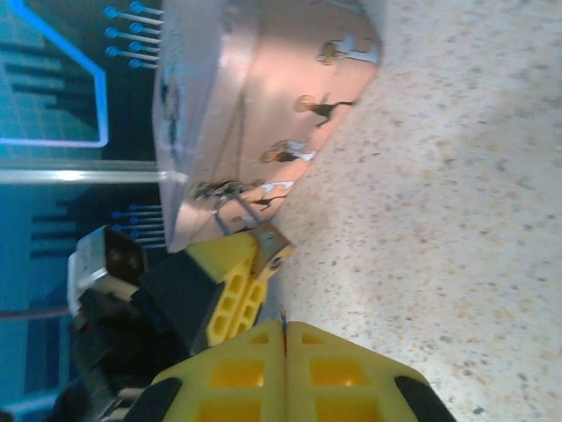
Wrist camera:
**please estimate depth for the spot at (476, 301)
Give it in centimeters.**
13.7 cm

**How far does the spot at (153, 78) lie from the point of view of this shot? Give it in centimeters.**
69.0 cm

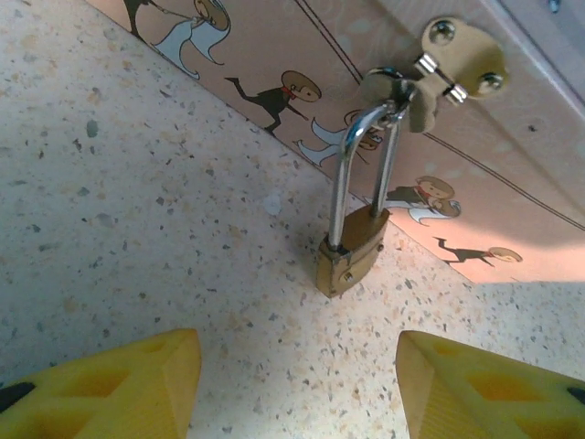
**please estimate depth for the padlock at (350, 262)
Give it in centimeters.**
11.9 cm

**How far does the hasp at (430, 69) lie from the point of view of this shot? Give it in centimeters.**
7.8 cm

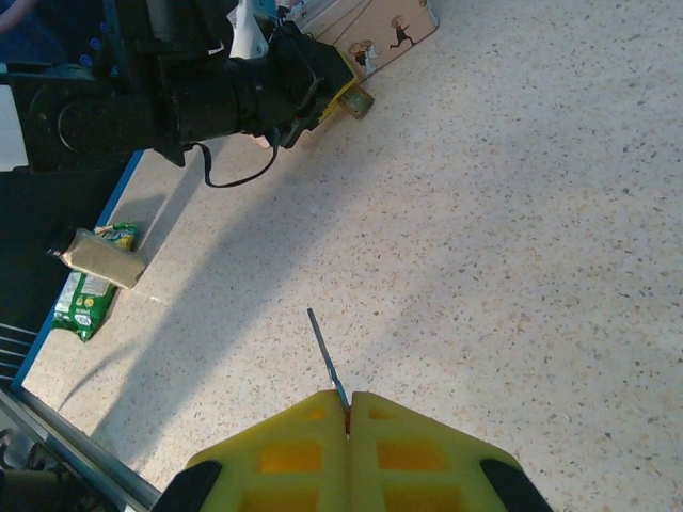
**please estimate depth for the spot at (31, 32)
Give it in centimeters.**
64.8 cm

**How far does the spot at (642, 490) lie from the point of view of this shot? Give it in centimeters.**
19.4 cm

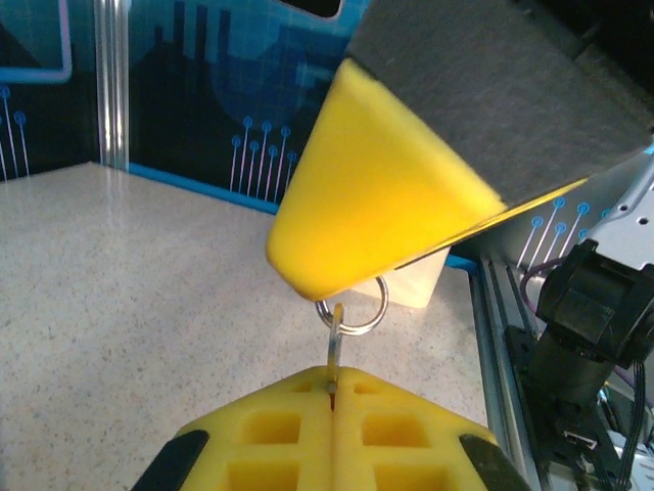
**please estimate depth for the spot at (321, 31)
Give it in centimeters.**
62.6 cm

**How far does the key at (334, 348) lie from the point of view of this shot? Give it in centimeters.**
8.8 cm

